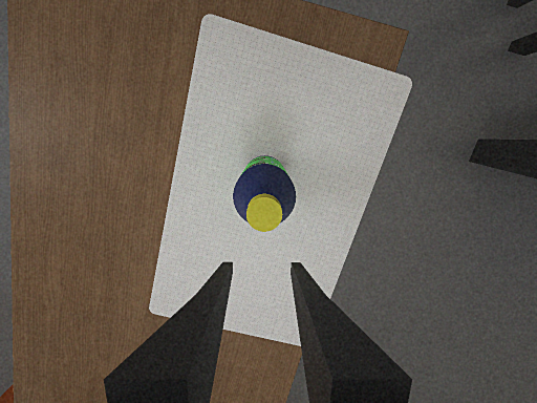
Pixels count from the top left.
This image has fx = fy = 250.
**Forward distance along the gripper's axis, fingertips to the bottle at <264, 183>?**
11.5 centimetres

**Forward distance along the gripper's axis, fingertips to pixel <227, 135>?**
28.2 centimetres

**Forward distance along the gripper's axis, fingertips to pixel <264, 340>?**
29.1 centimetres

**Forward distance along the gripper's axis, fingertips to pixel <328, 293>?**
28.5 centimetres

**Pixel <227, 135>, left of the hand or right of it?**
left

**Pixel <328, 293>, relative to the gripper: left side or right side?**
right

